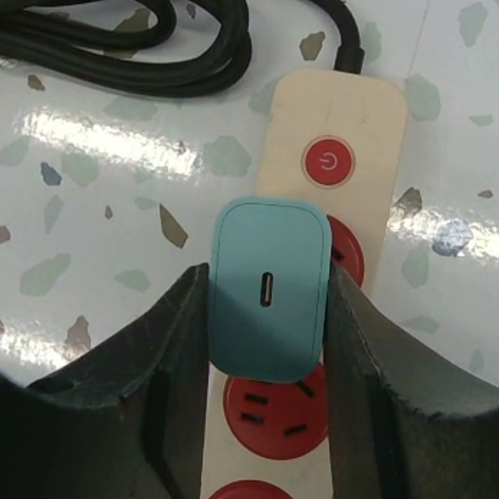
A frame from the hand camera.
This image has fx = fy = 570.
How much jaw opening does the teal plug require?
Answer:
2.6 cm.
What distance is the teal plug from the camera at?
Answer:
13.0 cm.
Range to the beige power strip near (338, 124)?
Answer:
18.7 cm.
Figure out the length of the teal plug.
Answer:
4.1 cm.
